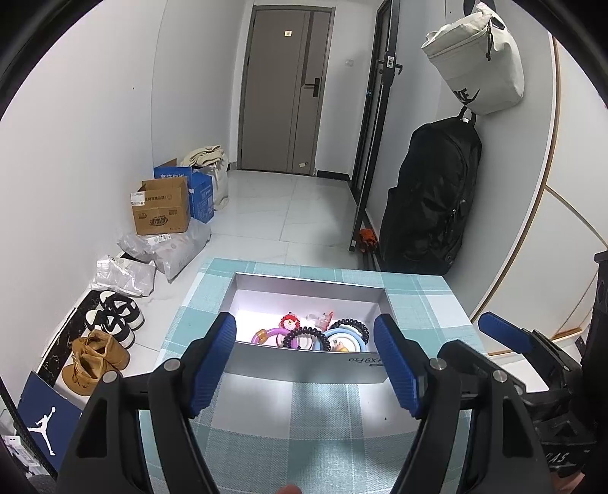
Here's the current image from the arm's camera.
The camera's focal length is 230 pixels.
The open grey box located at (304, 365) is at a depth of 19.8cm.
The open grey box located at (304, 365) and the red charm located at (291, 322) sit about 7.2cm from each other.
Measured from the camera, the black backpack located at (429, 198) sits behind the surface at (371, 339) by 18.5cm.
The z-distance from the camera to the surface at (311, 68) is 173.6cm.
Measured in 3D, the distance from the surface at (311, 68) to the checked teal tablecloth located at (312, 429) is 256.7cm.
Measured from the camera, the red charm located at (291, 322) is 26.5cm away.
